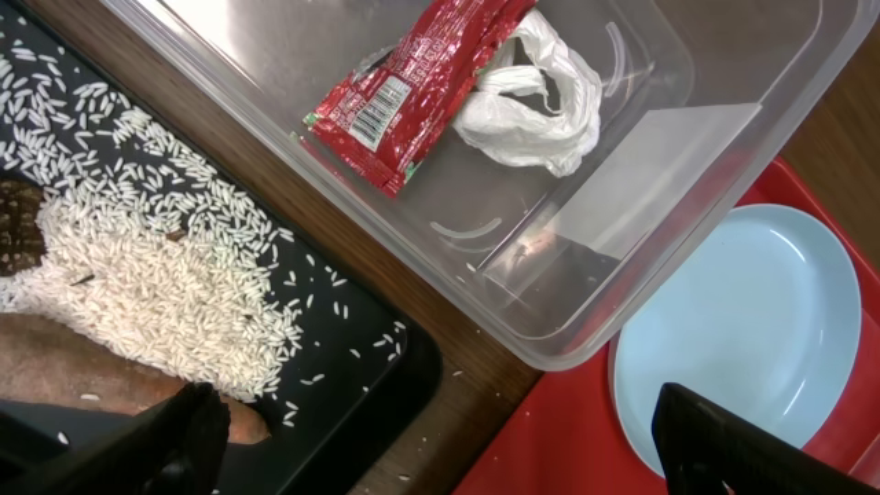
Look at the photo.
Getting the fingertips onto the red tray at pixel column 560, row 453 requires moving 8 centimetres right, 17 centimetres down and 13 centimetres forward.
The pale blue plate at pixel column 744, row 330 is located 29 centimetres from the end effector's fingertips.
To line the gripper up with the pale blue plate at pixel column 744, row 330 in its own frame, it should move 20 centimetres right and 11 centimetres down.
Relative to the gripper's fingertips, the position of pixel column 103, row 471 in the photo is lower.
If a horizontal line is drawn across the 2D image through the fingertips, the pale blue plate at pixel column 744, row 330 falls above it.
